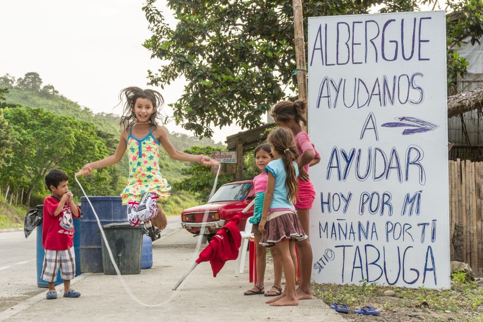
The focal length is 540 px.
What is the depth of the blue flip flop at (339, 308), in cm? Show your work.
Opposite edges: (330, 306), (349, 310)
Real size ≈ 19.2 cm
Apparent size = √((349 - 330)² + (310 - 306)²) = 19 px
Distance from the camera = focal length × real size / apparent size = 540 × 19.2 / 19 = 545.7 cm
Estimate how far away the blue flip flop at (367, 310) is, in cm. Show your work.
Opposite edges: (354, 311), (380, 312)
Real size ≈ 24.8 cm
Apparent size = √((380 - 354)² + (312 - 311)²) = 26 px
Distance from the camera = focal length × real size / apparent size = 540 × 24.8 / 26 = 515.1 cm
